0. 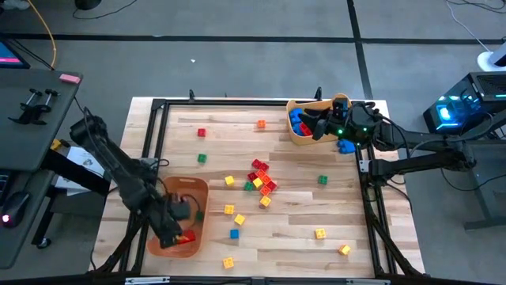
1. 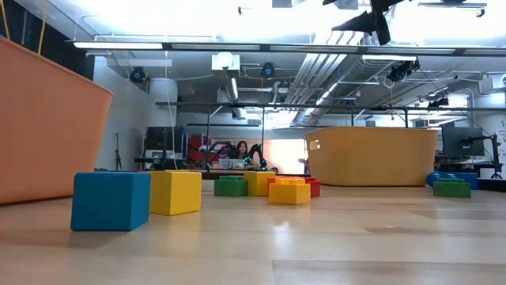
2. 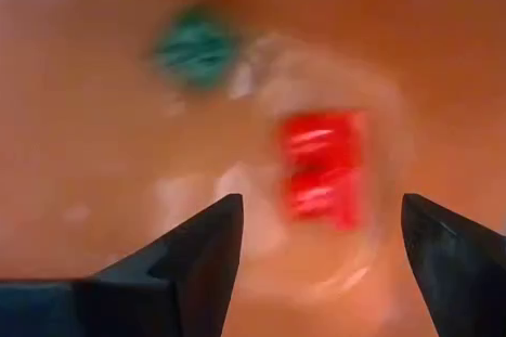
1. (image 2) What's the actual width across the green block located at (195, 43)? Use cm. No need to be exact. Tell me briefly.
The green block located at (195, 43) measures 4 centimetres across.
